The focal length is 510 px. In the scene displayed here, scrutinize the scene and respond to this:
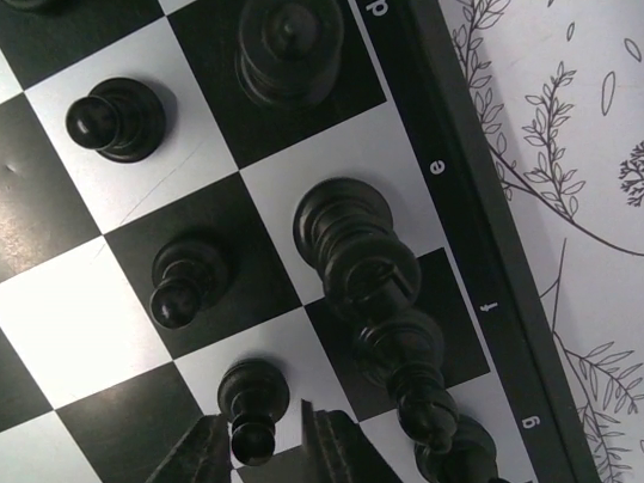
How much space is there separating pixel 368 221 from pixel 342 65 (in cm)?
3.5

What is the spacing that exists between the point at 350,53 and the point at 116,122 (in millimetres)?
45

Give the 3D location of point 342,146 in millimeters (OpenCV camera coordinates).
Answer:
(4, -18, 102)

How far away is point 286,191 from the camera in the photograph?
0.339 feet

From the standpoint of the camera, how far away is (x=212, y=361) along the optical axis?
0.11 m

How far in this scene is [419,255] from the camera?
10.9 cm

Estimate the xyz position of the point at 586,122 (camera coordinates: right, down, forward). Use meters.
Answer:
(0.058, -0.026, 0.122)

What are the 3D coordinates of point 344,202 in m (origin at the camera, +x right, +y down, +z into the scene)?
(0.004, -0.007, 0.095)

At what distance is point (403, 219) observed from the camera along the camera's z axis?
0.11 metres

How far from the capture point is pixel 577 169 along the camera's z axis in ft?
0.41

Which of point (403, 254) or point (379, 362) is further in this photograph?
point (379, 362)

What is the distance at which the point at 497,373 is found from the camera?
0.12m

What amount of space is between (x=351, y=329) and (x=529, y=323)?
0.125 ft

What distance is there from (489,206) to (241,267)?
5.2cm

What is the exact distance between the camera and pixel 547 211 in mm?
126

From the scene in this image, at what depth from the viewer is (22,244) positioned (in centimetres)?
10.1

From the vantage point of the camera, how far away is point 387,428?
0.389 feet

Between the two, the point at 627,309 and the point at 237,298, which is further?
the point at 627,309

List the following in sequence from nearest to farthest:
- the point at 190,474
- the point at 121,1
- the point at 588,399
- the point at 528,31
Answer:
the point at 190,474
the point at 121,1
the point at 528,31
the point at 588,399

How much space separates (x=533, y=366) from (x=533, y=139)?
0.05 m

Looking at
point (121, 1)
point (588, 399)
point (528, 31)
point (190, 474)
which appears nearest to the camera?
point (190, 474)

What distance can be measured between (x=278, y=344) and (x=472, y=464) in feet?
0.15
